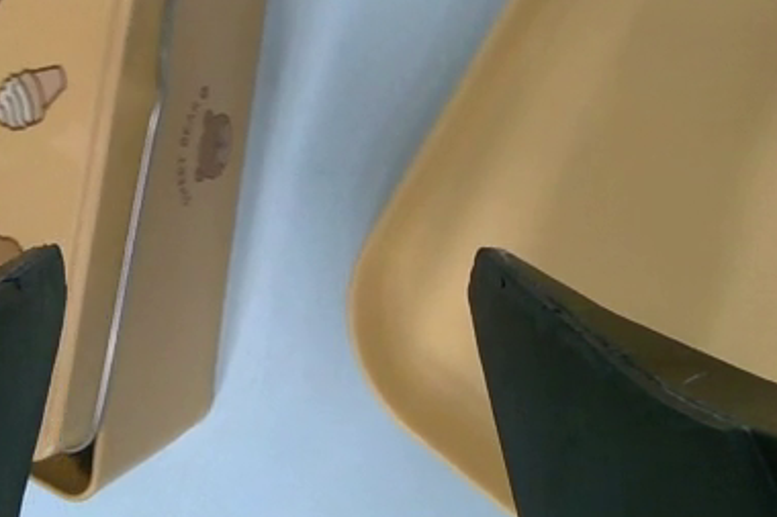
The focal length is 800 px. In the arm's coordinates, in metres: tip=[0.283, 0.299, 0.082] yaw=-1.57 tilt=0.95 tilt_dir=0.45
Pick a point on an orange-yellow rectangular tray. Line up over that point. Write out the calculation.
Orange-yellow rectangular tray: at (628, 137)
Going straight down, the gripper lands at: (381, 229)
Gap right in the picture ≈ 0.054 m
Gap up in the picture ≈ 0.023 m
Picture right, in the arm's axes = (cos(yaw), sin(yaw)) = (cos(-1.57), sin(-1.57)) = (0.001, -1.000)
Picture up, in the arm's axes = (-sin(yaw), cos(yaw)) = (1.000, 0.001)
Move = gap right × picture right + gap up × picture up = 0.054 × (0.001, -1.000) + 0.023 × (1.000, 0.001) = (0.023, -0.054) m
New position = tip + move = (0.283, 0.299) + (0.023, -0.054) = (0.306, 0.245) m
Distance to move = √(0.023² + (-0.054)²) = 0.059 m
Lined up to begin with (within 0.02 m)? 0.059 ≥ 0.02, so no
